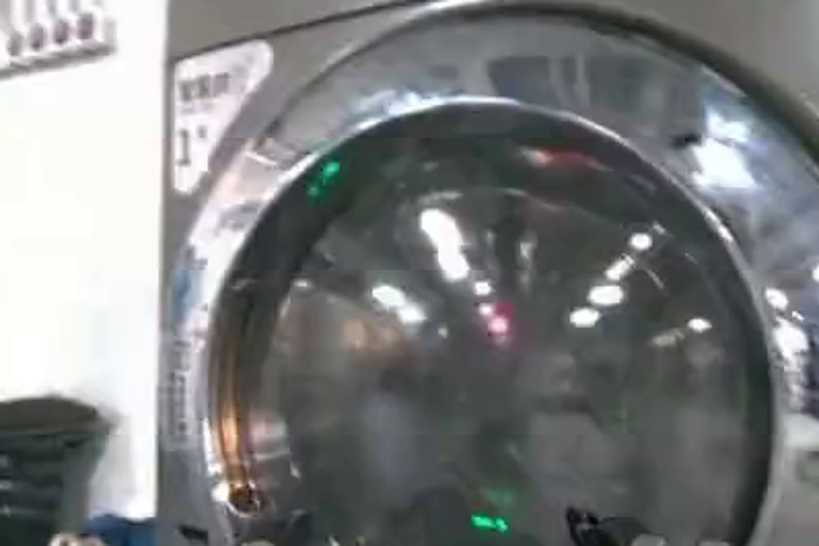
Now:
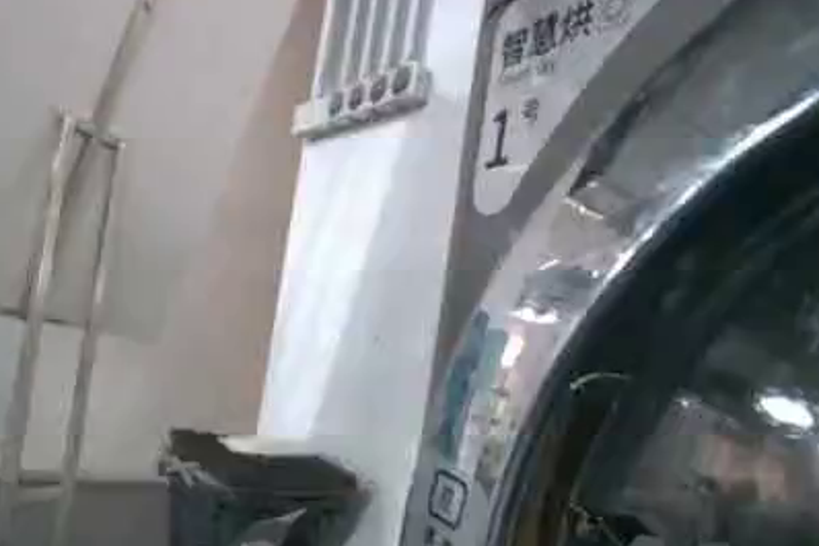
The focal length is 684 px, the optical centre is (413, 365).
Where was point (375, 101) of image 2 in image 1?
[59, 45]
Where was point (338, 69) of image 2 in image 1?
[11, 5]
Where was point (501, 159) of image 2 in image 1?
[187, 160]
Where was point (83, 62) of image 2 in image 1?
out of view
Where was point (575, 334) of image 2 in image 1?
[235, 266]
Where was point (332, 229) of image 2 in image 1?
[29, 172]
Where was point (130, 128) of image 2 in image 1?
out of view
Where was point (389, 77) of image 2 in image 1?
[72, 21]
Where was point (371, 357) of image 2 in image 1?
[92, 296]
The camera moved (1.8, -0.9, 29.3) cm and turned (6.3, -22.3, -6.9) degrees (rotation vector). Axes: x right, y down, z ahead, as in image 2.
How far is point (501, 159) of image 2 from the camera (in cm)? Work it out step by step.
In image 1: (187, 160)
Lens distortion: small
Corrected for the turn = (187, 160) rotated by (-6.3, 22.3, 6.9) degrees = (483, 239)
Parallax in y = 239 - 159 = 80 px
Pixels from centre = 239 - 365 = -126 px
Depth = (focal length * move down - pixels from centre * move ahead) / parallax = (684 * (-0.9) - (-126) * 29.3) / 80 = (-615.6 - (-3691.8)) / 80 = 3076.2 / 80 = 38.5 cm
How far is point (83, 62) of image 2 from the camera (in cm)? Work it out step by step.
In image 1: out of view, so can't triangulate
Depth by eye ≈ 120.8 cm
